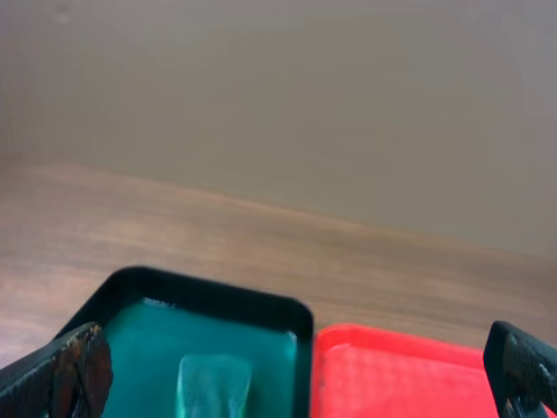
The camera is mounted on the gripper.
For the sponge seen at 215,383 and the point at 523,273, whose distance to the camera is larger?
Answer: point at 523,273
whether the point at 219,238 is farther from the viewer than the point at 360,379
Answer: yes
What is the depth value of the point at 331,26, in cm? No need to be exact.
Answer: 51
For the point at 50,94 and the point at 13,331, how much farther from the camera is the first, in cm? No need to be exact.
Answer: 27
